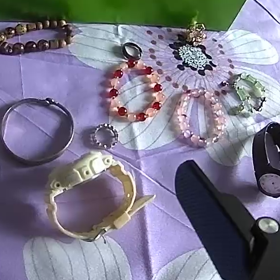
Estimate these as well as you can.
Q1. I'd like to know which is nearer the camera: the cream watch at pixel 90,200 or the gold brooch at pixel 195,32. Answer in a sentence.
A1. Pretty sure it's the cream watch.

Q2. From where this photo was taken, how far away is pixel 268,20, in centimeters? Answer in a sentence.
A2. The depth is 37.9cm.

Q3. what depth is pixel 169,107 at
In centimeters, please. Tell me briefly.
A3. 27.6cm or so.

Q4. How far is the gold brooch at pixel 195,32 from the cream watch at pixel 90,200, in centimeters? Tell me briefly.
A4. roughly 20.5cm

Q5. Does pixel 24,195 sit beyond the 40cm mark from the camera? Write 1 for yes and 0 for no.
A5. 0

Q6. Camera distance of pixel 58,184, in centimeters? Answer in a sentence.
A6. Pixel 58,184 sits about 18.8cm away.

Q7. Compute the depth of pixel 28,264 in camera coordinates. In centimeters, please. Answer in a sentence.
A7. It's roughly 19.3cm from the lens.

